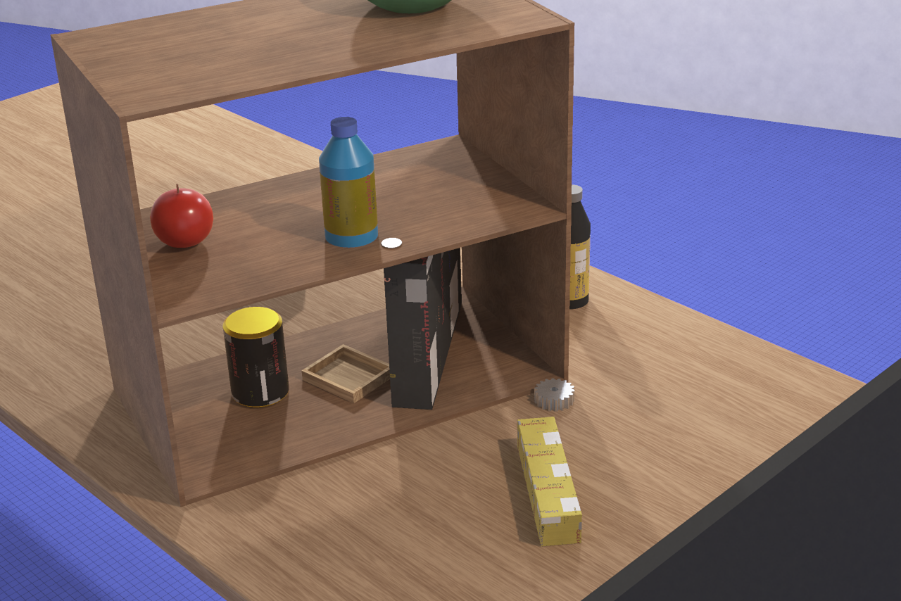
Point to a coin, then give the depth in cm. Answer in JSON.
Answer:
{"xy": [391, 243], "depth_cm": 163.6}

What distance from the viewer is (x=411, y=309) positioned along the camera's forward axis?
1689 mm

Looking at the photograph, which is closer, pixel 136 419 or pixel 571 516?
pixel 571 516

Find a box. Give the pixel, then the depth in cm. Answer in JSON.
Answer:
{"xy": [549, 482], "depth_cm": 157.1}

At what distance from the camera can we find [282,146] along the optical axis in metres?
2.50

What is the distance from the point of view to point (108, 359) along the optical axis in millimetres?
1898

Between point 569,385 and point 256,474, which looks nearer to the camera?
point 256,474

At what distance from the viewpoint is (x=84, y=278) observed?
2.10 metres

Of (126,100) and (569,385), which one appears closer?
(126,100)

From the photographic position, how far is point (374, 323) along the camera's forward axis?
1.95m

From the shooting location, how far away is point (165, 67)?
1488mm

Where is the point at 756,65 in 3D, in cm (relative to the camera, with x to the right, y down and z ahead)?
(101.5, -77.9, 464.1)

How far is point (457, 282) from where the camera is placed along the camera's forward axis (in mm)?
1929

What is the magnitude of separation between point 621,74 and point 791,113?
1.948 feet

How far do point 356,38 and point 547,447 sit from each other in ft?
1.69

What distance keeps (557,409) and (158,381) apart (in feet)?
1.68

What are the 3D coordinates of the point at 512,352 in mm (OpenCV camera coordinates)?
(82, 69, 1872)

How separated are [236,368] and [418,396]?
231mm

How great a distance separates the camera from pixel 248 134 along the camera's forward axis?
2549 mm
